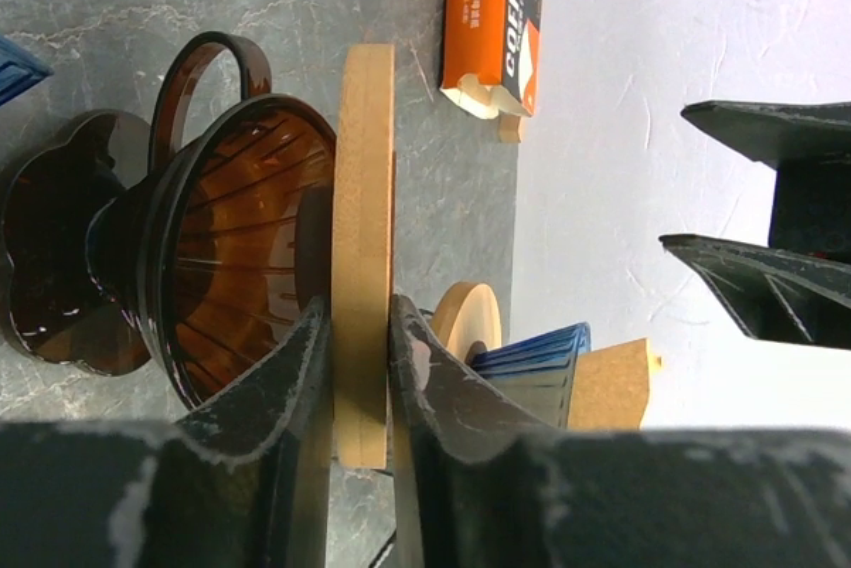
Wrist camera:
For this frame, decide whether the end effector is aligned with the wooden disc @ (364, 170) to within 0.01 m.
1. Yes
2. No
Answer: 2.
